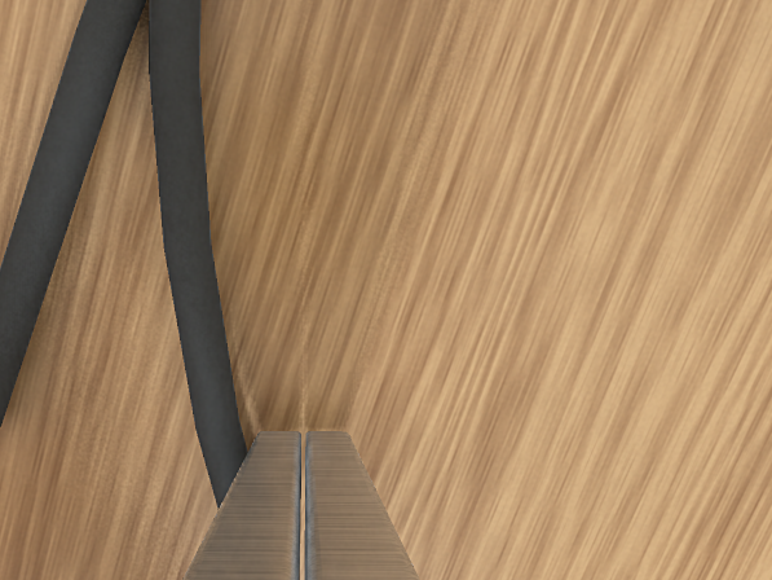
* **the surface at (x=705, y=100) sideways correction:** 59 millimetres to the right
* **the surface at (x=720, y=282) sideways correction:** 66 millimetres to the right
* **the surface at (x=26, y=35) sideways correction:** 39 millimetres to the left
